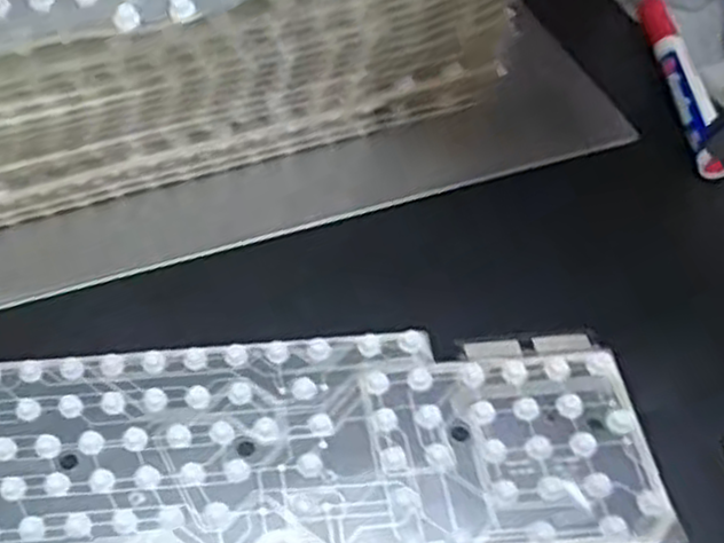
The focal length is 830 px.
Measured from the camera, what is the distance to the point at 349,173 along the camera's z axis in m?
0.727

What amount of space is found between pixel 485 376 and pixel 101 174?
214mm

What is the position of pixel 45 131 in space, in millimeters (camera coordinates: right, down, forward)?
(-151, -66, 384)

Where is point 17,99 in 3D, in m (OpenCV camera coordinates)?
(-0.157, -0.078, 0.368)

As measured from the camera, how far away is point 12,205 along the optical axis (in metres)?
0.408

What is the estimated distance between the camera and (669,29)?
55.4 cm

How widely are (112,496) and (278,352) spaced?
4.01 inches

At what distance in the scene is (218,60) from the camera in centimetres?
40.2

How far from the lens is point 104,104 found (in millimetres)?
391

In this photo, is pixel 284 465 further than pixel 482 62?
No

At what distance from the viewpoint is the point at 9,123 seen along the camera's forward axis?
1.220 feet

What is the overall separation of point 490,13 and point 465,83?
1.63 inches

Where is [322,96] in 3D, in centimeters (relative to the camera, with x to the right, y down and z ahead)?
(-2.5, -8.9, 45.2)

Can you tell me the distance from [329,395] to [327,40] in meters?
0.175

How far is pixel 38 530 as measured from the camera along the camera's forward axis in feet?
1.026

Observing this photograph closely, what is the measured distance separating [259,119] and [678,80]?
0.781 ft

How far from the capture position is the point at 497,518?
1.125 feet

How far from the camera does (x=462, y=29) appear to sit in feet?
1.528

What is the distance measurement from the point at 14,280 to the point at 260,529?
415 millimetres
